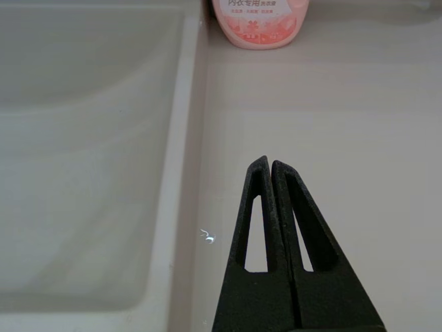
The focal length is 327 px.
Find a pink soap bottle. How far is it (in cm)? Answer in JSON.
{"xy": [260, 23], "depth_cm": 36.6}
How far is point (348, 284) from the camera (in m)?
0.077
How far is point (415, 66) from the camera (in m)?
0.383
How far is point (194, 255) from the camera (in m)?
0.269
